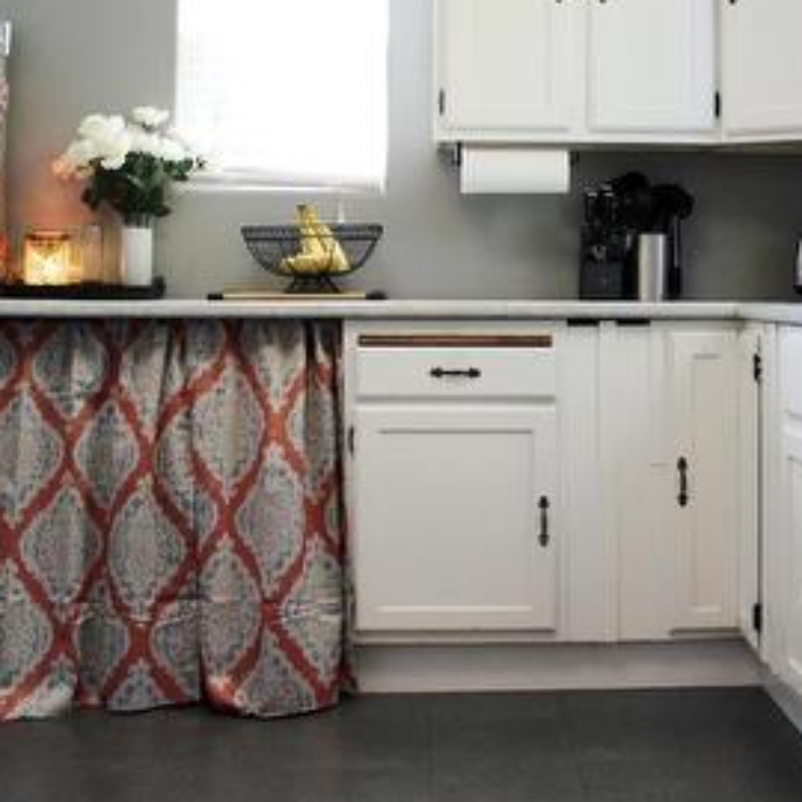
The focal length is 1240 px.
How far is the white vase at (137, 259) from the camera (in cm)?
334.8
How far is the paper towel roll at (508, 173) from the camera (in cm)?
328.5
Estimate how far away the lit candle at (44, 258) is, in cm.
334.0
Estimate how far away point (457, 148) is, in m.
3.443
